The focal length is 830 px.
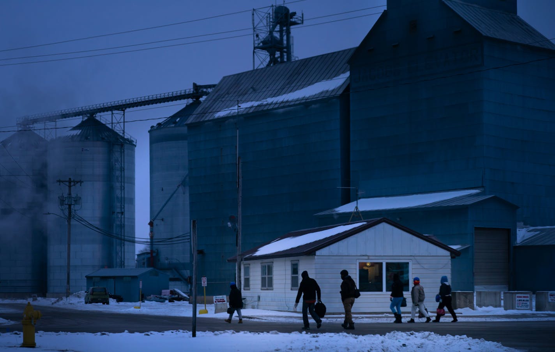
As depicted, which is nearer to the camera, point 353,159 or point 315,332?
point 315,332

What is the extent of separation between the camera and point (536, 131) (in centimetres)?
5581

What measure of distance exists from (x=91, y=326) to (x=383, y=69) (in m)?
34.3

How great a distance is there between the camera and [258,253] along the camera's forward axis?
4359cm

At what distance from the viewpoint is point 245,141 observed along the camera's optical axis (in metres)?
67.9

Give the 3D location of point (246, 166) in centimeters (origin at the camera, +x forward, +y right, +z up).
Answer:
(6756, -250, 78)

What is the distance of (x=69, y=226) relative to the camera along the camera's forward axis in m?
75.6

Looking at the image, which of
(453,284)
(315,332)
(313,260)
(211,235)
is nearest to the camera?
(315,332)

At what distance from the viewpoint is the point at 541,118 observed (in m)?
56.2

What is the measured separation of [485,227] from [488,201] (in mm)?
1591

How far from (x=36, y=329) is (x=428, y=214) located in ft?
98.2

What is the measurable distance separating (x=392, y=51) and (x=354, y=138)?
268 inches

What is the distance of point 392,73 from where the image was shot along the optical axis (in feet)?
191

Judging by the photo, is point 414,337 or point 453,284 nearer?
point 414,337

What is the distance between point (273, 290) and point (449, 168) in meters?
18.7

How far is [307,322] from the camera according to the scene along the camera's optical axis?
26.9 meters

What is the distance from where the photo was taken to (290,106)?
212 feet

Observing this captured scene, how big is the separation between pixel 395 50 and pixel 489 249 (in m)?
15.7

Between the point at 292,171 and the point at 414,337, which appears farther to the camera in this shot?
the point at 292,171

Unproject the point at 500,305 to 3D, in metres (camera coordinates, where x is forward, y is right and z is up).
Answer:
(42.94, 11.59, -6.73)

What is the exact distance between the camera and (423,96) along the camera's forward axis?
56031 mm

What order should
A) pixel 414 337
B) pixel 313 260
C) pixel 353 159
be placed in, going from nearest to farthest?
pixel 414 337
pixel 313 260
pixel 353 159

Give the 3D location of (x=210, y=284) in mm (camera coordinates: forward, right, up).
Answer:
(70625, -5713, -9244)
